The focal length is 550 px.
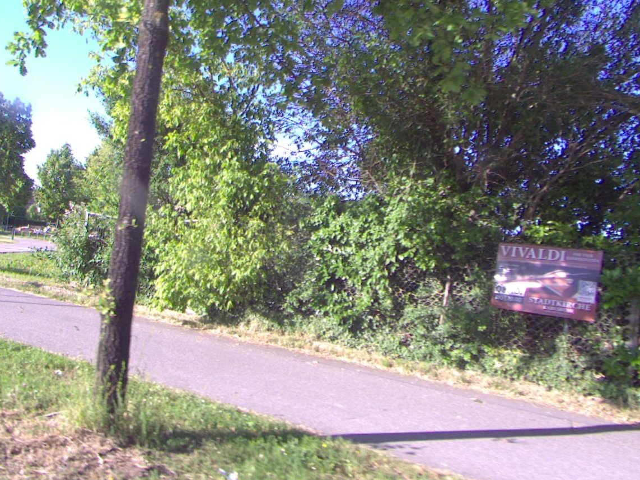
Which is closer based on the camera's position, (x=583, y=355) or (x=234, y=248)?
(x=583, y=355)

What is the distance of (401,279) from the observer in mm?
8578

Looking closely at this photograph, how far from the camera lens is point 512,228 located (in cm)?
808

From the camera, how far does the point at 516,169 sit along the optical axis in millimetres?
9019

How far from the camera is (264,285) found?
8.95 m

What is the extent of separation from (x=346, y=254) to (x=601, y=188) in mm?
3606

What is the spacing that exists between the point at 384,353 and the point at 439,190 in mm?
2604

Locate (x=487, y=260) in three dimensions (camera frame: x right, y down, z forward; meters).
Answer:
(2.31, 0.28, 8.00)

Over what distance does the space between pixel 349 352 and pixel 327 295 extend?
884mm

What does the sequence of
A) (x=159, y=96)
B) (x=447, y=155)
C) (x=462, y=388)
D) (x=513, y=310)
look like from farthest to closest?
(x=447, y=155), (x=513, y=310), (x=462, y=388), (x=159, y=96)

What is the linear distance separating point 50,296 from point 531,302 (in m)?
8.58

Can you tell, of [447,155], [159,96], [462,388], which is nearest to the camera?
[159,96]

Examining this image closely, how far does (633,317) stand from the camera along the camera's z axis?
8.08 m

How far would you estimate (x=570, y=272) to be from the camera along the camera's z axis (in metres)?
7.27

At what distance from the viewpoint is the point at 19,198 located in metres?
41.0

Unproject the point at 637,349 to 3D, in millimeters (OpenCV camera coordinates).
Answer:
(3668, 1242, 6846)

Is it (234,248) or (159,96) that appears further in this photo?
(234,248)

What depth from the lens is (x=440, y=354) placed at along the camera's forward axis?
7431 millimetres

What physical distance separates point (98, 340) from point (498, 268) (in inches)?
218

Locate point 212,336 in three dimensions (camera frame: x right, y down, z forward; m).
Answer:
(-1.63, 1.41, 8.19)

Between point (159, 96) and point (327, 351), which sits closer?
point (159, 96)

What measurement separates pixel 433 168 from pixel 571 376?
3.23 meters

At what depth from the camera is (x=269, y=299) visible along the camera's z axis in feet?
29.0
